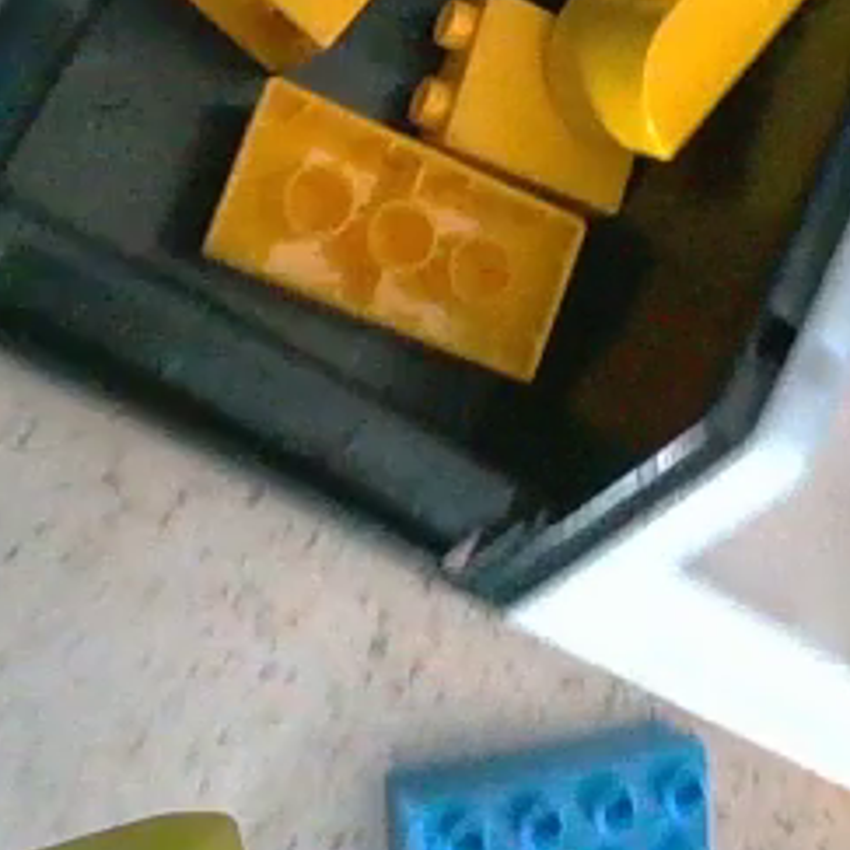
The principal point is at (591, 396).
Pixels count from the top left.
<question>Where in 3D space is the yellow bricks, relative to the camera? Use the camera axes x right, y down, z forward and give the answer in cm.</question>
<answer>(-3.3, -3.0, 24.0)</answer>
